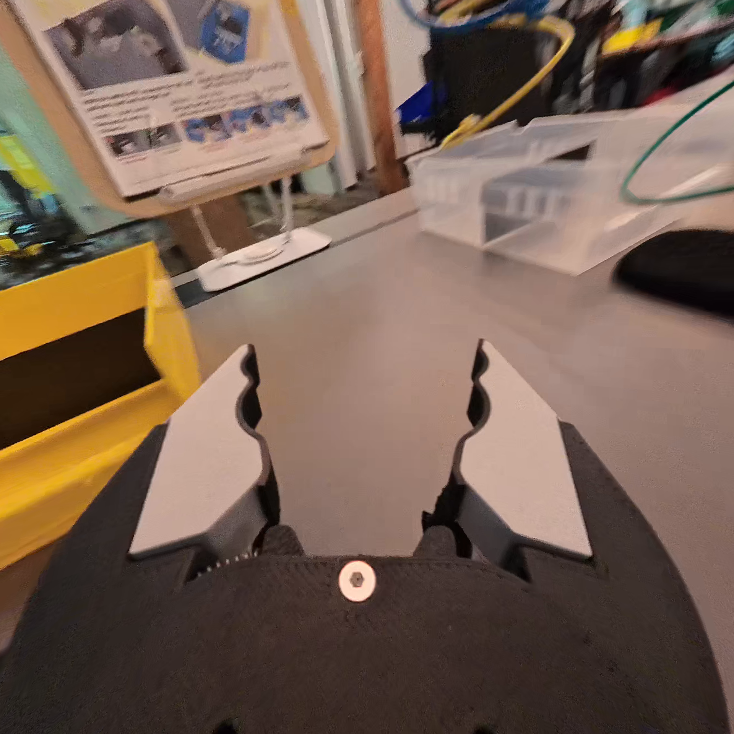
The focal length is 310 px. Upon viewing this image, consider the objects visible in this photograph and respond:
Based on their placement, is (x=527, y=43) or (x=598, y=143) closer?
(x=598, y=143)

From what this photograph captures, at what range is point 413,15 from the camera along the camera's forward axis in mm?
384

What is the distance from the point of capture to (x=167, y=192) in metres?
0.39

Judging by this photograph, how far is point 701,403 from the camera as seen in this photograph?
7.65 inches

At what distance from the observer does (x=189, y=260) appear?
2505 millimetres

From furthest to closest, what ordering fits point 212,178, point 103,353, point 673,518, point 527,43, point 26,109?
point 26,109 > point 527,43 > point 212,178 > point 103,353 > point 673,518

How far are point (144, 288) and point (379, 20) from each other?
3.17m

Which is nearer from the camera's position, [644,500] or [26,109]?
[644,500]

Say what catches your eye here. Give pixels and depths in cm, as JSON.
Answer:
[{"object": "yellow box", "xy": [91, 381], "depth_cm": 28.7}, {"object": "grey table", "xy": [397, 302], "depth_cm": 35.7}]

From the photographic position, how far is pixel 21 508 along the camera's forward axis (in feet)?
0.56

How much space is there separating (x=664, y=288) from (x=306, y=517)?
34.2 centimetres

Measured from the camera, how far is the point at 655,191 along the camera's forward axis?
381mm

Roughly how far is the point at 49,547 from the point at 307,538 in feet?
0.58

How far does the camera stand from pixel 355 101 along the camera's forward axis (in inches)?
159.18

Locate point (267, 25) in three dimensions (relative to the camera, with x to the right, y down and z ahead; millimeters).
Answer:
(-131, -450, 406)

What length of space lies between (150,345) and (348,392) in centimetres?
14.2

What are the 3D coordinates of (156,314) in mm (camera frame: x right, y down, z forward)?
(-151, -38, 220)

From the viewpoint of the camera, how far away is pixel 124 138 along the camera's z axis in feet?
1.21
